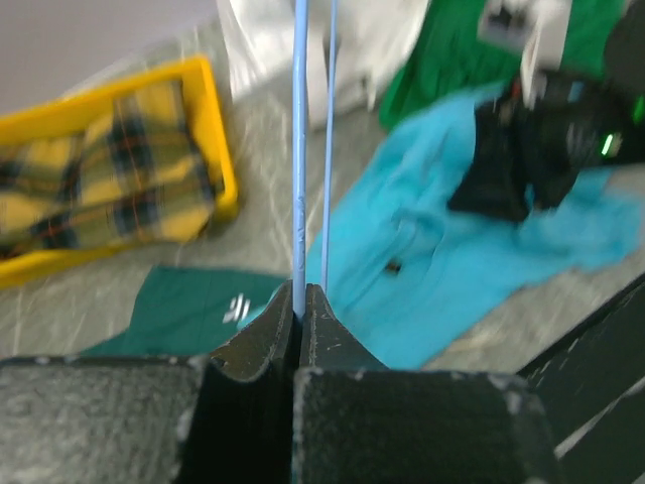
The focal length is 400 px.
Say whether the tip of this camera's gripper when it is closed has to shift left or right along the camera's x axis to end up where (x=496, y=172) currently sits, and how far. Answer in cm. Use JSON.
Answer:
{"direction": "right", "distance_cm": 13.9}

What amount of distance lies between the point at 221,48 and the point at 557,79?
0.536 m

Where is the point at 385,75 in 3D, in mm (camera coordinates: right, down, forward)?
(80, -210, 488)

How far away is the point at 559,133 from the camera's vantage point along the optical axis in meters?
0.254

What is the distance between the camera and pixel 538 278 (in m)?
0.425

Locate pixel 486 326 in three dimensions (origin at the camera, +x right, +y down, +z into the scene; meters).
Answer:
(0.179, 0.089, 0.427)

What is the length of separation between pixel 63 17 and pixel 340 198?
48.7 centimetres

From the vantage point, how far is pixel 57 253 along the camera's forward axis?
0.457m

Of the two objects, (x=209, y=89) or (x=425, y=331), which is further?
(x=209, y=89)

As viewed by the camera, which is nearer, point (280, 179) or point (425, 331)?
point (425, 331)

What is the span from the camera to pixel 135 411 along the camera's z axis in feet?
0.102

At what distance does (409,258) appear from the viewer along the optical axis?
450 millimetres

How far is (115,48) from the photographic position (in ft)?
2.111

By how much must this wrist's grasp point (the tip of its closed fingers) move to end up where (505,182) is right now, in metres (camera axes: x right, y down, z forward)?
(0.143, -0.064, 0.144)

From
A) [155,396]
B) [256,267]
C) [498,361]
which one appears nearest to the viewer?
[155,396]

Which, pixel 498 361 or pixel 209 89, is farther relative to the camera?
pixel 209 89

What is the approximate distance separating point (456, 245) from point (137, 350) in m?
0.382

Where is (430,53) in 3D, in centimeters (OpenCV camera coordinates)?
(14.9, -25.9, 53.2)

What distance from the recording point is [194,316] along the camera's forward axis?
1.502 feet

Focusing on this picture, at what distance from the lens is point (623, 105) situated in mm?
232

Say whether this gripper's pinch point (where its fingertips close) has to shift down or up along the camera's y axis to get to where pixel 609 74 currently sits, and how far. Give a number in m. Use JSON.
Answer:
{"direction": "up", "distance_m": 0.098}

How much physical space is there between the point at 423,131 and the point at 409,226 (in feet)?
0.356

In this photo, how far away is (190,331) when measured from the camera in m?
0.453

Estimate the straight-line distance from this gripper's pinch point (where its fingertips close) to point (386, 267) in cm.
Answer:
31.1

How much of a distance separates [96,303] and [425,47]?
0.554 metres

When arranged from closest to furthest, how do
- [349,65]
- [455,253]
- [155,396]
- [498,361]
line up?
[155,396]
[498,361]
[455,253]
[349,65]
